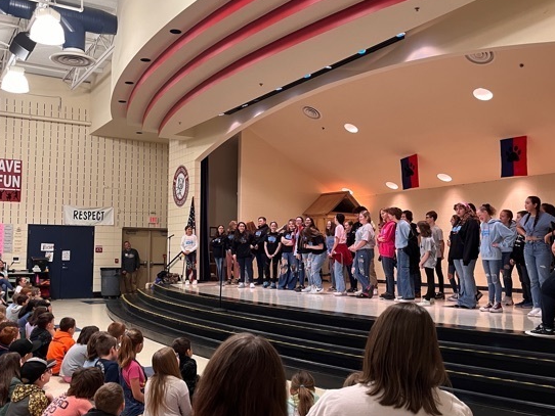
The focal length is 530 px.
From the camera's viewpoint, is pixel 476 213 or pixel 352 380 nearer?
pixel 352 380

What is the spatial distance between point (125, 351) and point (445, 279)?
32.5 feet

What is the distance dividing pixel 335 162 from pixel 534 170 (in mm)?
4787

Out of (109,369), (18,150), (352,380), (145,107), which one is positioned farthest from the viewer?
(18,150)

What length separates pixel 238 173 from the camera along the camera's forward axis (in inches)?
600

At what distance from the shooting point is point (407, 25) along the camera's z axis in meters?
6.80

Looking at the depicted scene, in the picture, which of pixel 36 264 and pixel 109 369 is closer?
pixel 109 369

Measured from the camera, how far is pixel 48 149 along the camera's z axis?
48.0 feet

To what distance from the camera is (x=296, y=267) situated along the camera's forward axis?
10883 millimetres

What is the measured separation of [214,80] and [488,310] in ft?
18.7

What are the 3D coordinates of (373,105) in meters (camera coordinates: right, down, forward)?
(1.86, -2.00, 10.48)

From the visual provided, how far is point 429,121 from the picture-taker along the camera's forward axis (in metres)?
10.1

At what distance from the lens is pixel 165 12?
7.74 meters

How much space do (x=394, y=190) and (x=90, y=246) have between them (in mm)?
8612

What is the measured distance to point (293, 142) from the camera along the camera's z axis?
13.7 meters

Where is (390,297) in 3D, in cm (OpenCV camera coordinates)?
(180, 144, 860)

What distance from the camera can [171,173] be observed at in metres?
14.4

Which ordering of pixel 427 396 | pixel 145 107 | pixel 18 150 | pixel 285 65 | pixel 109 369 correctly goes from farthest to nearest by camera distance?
pixel 18 150, pixel 145 107, pixel 285 65, pixel 109 369, pixel 427 396

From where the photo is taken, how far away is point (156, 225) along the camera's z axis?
16.2m

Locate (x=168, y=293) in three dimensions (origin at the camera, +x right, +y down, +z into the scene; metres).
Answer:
(-2.26, 1.78, 10.93)

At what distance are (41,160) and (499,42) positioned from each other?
1224cm

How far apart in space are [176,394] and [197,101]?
727 centimetres

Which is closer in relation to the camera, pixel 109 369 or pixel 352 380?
pixel 352 380
